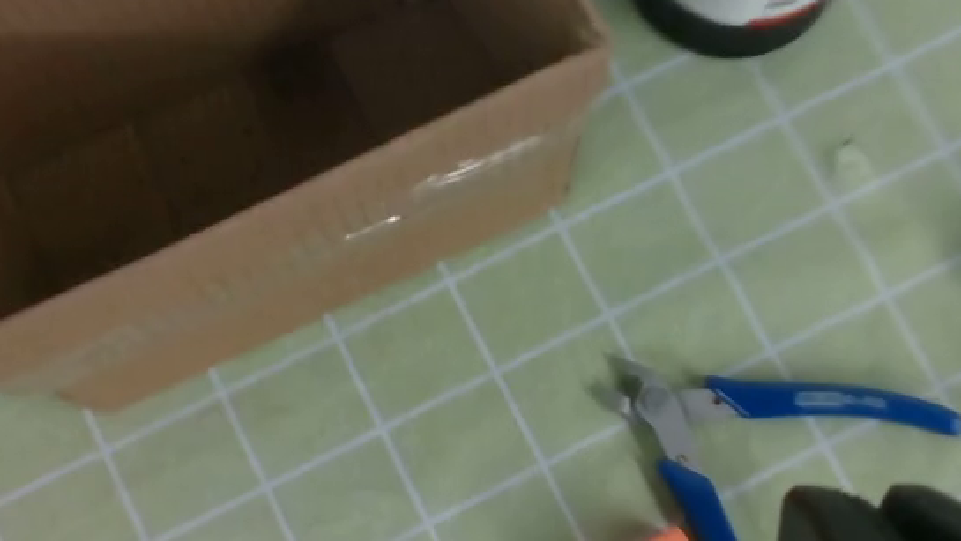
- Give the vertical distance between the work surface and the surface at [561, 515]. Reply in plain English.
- Its height is 0.0 cm.
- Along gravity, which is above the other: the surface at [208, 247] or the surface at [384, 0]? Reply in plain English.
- The surface at [208, 247] is higher.
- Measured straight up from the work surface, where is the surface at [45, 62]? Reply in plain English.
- It's 6.7 cm up.
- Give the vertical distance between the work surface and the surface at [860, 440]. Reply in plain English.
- It's 0.0 cm up.
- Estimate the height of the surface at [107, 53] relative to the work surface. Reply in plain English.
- It's 5.7 cm up.
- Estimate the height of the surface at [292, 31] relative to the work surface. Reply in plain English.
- Its height is 2.3 cm.
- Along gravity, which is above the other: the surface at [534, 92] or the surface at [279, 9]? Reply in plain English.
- It's the surface at [534, 92].
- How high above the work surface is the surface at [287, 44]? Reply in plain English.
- It's 1.5 cm up.
